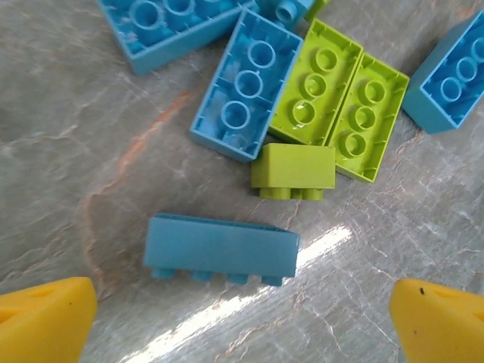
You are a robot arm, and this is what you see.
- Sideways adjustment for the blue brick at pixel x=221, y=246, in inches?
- left 0.3 inches
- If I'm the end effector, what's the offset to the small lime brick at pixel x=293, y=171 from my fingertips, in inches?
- right 0.9 inches, up 0.8 inches, forward 2.0 inches
